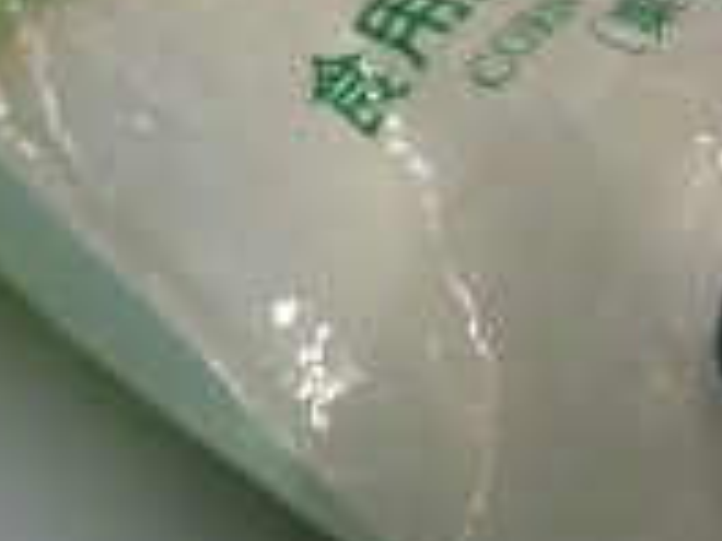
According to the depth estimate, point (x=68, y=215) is eleven centimetres from the camera.
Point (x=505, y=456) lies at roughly twelve centimetres from the camera.
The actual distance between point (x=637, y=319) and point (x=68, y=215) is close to five centimetres.
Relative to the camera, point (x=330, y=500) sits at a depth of eleven centimetres.
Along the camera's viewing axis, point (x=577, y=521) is eleven centimetres out.
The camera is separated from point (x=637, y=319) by eleven centimetres.
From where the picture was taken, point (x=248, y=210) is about twelve centimetres away.
